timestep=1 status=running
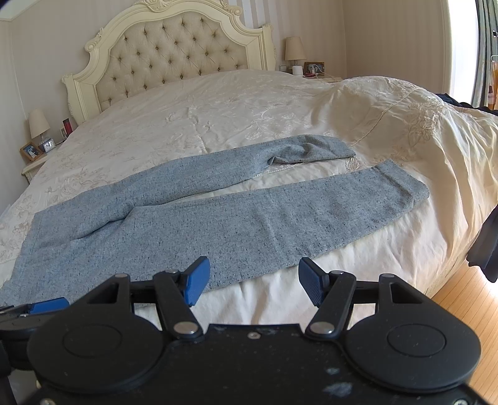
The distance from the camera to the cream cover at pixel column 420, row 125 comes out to 41.9 cm.
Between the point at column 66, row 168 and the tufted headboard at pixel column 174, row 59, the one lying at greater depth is the tufted headboard at pixel column 174, row 59.
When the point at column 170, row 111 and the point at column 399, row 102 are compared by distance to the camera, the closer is the point at column 399, row 102.
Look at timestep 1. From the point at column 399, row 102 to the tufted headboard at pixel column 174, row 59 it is 176.0 cm.
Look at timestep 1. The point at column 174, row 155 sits 60.6 cm from the camera.
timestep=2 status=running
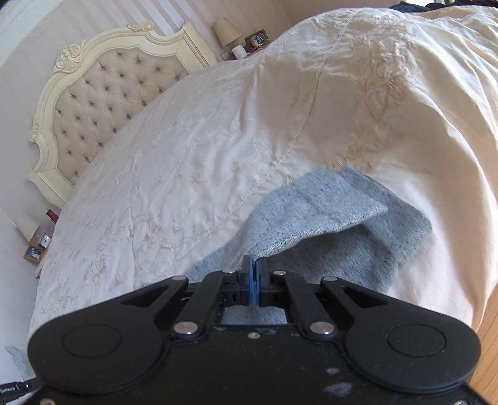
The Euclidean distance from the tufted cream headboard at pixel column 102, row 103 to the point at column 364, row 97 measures 186.0 cm.
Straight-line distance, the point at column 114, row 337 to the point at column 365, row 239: 21.2 cm.
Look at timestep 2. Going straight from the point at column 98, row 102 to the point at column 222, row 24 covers 118.4 cm.
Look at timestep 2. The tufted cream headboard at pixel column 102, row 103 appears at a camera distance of 139.6 cm.
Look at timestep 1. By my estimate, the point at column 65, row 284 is 26.6 cm from the camera.
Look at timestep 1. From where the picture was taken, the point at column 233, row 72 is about 159.7 cm away.
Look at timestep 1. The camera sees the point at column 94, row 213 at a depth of 39.2 cm.
